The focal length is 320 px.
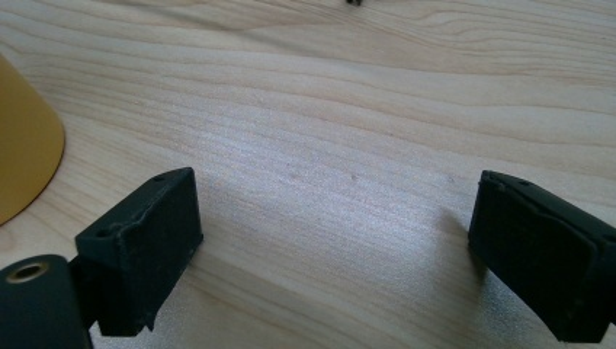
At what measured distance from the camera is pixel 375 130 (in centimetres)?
11.7

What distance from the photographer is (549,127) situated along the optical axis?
0.387ft

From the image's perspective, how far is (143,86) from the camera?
0.414 feet

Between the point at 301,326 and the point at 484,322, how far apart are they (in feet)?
0.168

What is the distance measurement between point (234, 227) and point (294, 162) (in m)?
0.030

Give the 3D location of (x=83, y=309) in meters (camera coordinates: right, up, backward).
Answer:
(-0.040, -0.024, -0.056)

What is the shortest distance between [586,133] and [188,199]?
14.1cm

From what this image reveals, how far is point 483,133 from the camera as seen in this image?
11.7 cm

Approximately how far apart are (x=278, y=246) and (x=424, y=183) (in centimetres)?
5.3

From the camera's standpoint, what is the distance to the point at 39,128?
10.2cm

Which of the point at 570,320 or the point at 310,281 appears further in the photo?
the point at 310,281

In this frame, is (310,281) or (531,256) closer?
(531,256)

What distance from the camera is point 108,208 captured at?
0.103m

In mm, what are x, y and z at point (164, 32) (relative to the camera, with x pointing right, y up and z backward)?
(-63, 63, -140)

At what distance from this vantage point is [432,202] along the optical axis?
10.4cm

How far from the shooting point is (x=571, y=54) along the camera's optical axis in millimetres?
135

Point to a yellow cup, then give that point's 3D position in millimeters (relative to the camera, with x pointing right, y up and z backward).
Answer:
(22,153), at (-87, 6, -96)

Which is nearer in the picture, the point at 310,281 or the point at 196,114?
the point at 310,281
